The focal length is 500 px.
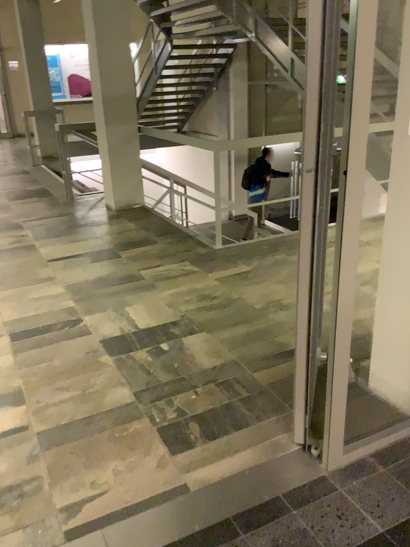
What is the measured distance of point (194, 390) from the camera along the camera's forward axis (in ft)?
7.90

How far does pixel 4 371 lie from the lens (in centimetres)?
264

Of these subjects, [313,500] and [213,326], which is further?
[213,326]

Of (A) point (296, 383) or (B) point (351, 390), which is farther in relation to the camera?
(B) point (351, 390)

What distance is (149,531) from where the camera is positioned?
166 centimetres

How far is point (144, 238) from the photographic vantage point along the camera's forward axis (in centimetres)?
469

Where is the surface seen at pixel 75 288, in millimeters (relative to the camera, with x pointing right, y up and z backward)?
(-934, -110, -3627)

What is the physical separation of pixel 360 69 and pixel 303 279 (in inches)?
26.5

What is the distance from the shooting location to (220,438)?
2.08 m

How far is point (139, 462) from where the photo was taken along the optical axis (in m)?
1.97

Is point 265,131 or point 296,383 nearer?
point 296,383

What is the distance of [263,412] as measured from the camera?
7.31ft

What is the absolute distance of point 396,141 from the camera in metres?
1.62

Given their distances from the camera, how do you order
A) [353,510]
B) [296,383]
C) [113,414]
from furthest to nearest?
[113,414]
[296,383]
[353,510]

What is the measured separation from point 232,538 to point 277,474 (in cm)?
33

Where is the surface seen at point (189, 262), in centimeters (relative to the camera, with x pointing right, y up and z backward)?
(-12, 9, -405)

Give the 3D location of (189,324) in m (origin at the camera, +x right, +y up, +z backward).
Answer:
(-0.09, -0.31, -3.06)

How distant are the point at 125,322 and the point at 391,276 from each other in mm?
1793

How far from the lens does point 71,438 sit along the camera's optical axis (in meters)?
2.10

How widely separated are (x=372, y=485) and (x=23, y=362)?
6.07ft

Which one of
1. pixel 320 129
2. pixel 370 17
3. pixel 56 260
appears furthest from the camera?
pixel 56 260

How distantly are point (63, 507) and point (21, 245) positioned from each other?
128 inches

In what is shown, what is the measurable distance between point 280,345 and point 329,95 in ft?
5.08
